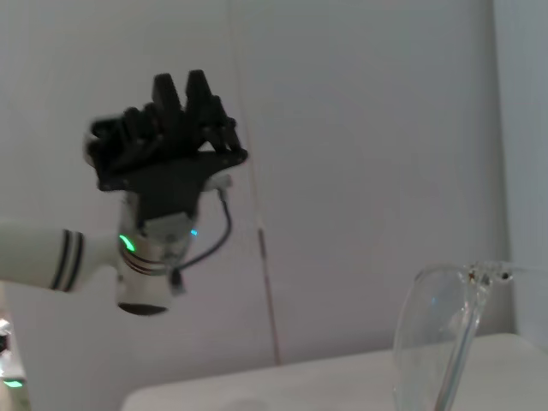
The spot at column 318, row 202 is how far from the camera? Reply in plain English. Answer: 0.754 meters or so.
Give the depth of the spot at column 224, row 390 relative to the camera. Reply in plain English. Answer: Looks like 0.747 meters.
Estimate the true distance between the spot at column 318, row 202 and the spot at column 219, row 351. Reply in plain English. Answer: Best guess: 0.269 meters.
